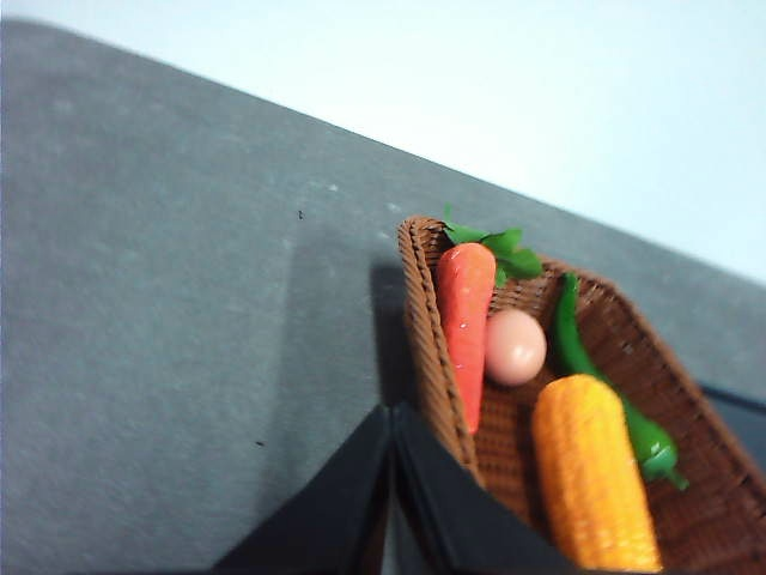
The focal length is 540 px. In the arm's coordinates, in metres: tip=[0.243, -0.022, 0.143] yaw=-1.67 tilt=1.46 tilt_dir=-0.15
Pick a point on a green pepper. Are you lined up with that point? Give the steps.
Green pepper: at (649, 441)
Where the gripper would land, going straight down: below the picture
Offset right in the picture ~ 0.186 m
Offset up in the picture ~ 0.139 m
Picture right, in the arm's axes = (cos(yaw), sin(yaw)) = (cos(-1.67), sin(-1.67)) = (-0.099, -0.995)
Picture up, in the arm's axes = (-sin(yaw), cos(yaw)) = (0.995, -0.099)
Move = offset right * picture right + offset up * picture up = 0.186 * (-0.099, -0.995) + 0.139 * (0.995, -0.099) = (0.120, -0.199) m
New position = tip + move = (0.243, -0.022) + (0.120, -0.199) = (0.363, -0.221) m
Distance to move = sqrt(0.120**2 + (-0.199)**2) = 0.232 m
Lined up (within 0.02 m)? 0.232 >= 0.02, so no
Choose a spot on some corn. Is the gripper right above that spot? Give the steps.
Corn: at (595, 476)
Where the gripper would land, going straight down: below the picture
Offset right in the picture ~ 0.130 m
Offset up in the picture ~ 0.090 m
Picture right, in the arm's axes = (cos(yaw), sin(yaw)) = (cos(-1.67), sin(-1.67)) = (-0.099, -0.995)
Picture up, in the arm's axes = (-sin(yaw), cos(yaw)) = (0.995, -0.099)
Move = offset right * picture right + offset up * picture up = 0.130 * (-0.099, -0.995) + 0.090 * (0.995, -0.099) = (0.077, -0.138) m
New position = tip + move = (0.243, -0.022) + (0.077, -0.138) = (0.320, -0.160) m
Distance to move = sqrt(0.077**2 + (-0.138)**2) = 0.158 m
Lined up (within 0.02 m)? 0.158 >= 0.02, so no
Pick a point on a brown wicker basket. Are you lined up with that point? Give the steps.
Brown wicker basket: at (421, 314)
Where the gripper would land, going straight down: below the picture
Offset right in the picture ~ 0.039 m
Offset up in the picture ~ 0.157 m
Picture right, in the arm's axes = (cos(yaw), sin(yaw)) = (cos(-1.67), sin(-1.67)) = (-0.099, -0.995)
Picture up, in the arm's axes = (-sin(yaw), cos(yaw)) = (0.995, -0.099)
Move = offset right * picture right + offset up * picture up = 0.039 * (-0.099, -0.995) + 0.157 * (0.995, -0.099) = (0.152, -0.054) m
New position = tip + move = (0.243, -0.022) + (0.152, -0.054) = (0.395, -0.076) m
Distance to move = sqrt(0.152**2 + (-0.054)**2) = 0.161 m
Lined up (within 0.02 m)? 0.161 >= 0.02, so no
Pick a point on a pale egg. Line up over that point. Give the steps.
Pale egg: at (515, 347)
Where the gripper would land, going straight down: below the picture
Offset right in the picture ~ 0.110 m
Offset up in the picture ~ 0.187 m
Picture right, in the arm's axes = (cos(yaw), sin(yaw)) = (cos(-1.67), sin(-1.67)) = (-0.099, -0.995)
Picture up, in the arm's axes = (-sin(yaw), cos(yaw)) = (0.995, -0.099)
Move = offset right * picture right + offset up * picture up = 0.110 * (-0.099, -0.995) + 0.187 * (0.995, -0.099) = (0.175, -0.128) m
New position = tip + move = (0.243, -0.022) + (0.175, -0.128) = (0.418, -0.150) m
Distance to move = sqrt(0.175**2 + (-0.128)**2) = 0.217 m
Lined up before moving (within 0.02 m)? 0.217 >= 0.02, so no
